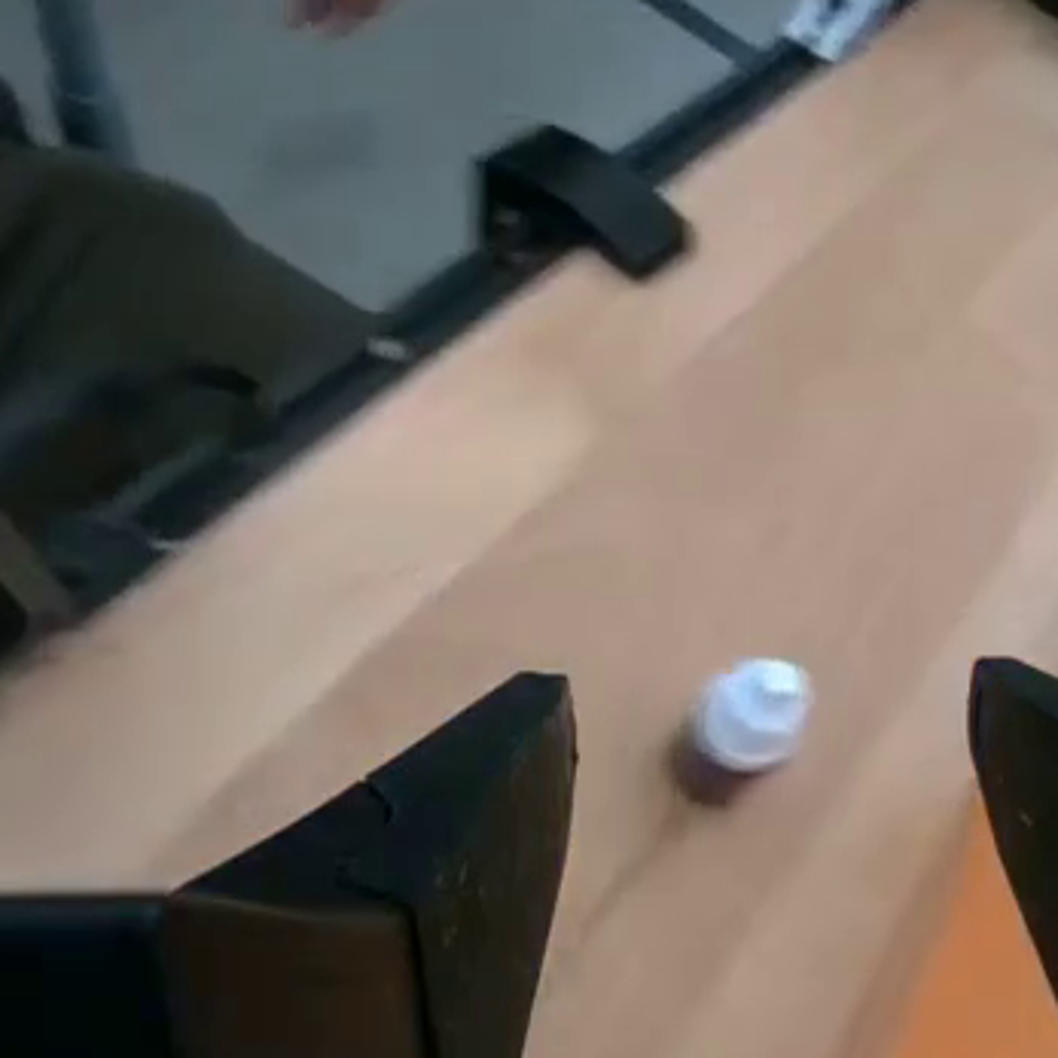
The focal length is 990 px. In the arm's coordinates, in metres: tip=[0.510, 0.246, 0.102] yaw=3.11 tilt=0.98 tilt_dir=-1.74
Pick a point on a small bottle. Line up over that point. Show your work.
Small bottle: pixel (748, 721)
Where the gripper would land: (640, 897)
Gap right in the image: about 0.011 m
Gap up in the image: about 0.020 m
Image right, in the arm's axes = (cos(yaw), sin(yaw)) = (cos(3.11), sin(3.11)) = (-1.000, 0.032)
Image up, in the arm's axes = (-sin(yaw), cos(yaw)) = (-0.032, -1.000)
Move = gap right * image right + gap up * image up = 0.011 * (-1.000, 0.032) + 0.020 * (-0.032, -1.000) = (-0.012, -0.020) m
Goal = tip + move = (0.510, 0.246) + (-0.012, -0.020) = (0.498, 0.226) m
Length of the move = sqrt((-0.012)^2 + (-0.020)^2) = 0.023 m
Lined up already (within 0.02 m)? 0.023 >= 0.02, so no
